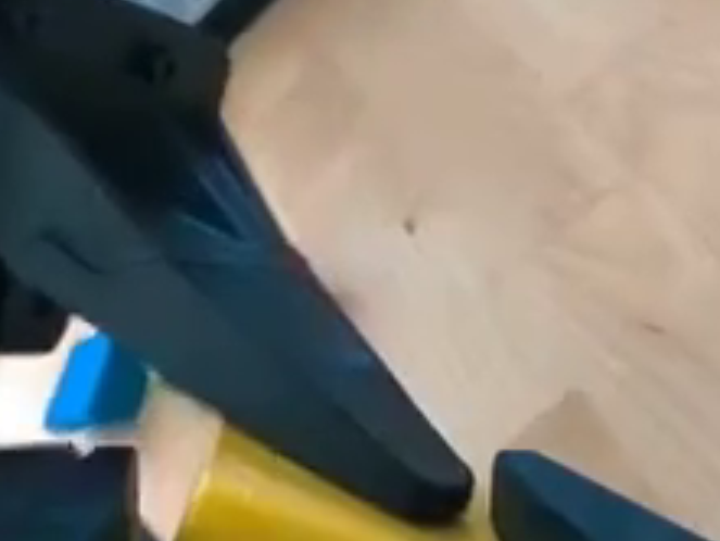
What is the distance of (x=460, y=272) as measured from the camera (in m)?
0.320

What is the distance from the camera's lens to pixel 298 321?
0.109 m

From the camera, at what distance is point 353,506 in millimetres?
93

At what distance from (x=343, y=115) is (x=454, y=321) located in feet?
0.405

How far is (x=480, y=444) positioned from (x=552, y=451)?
0.022m

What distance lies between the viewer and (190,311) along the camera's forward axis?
4.05 inches

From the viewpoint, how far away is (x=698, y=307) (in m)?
0.263

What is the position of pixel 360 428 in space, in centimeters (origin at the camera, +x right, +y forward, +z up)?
(0.0, 9.7, -1.5)

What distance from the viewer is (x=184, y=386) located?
0.104 metres

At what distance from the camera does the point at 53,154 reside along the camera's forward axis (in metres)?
0.108

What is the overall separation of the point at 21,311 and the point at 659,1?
0.755 feet

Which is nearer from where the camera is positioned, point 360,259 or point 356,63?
point 360,259

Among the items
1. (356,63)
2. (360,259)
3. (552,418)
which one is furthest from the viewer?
(356,63)

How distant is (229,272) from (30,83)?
31mm

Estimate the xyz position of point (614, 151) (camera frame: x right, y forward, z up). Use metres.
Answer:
(0.070, 0.308, 0.033)

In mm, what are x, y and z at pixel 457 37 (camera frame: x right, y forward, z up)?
(33, 384, 82)

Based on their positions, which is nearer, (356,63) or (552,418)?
(552,418)

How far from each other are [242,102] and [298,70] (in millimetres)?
32

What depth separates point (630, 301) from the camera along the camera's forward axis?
0.277 m

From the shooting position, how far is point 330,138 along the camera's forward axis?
0.404m

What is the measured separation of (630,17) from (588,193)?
6.3 centimetres

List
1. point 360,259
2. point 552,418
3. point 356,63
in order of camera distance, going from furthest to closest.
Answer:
point 356,63 > point 360,259 > point 552,418
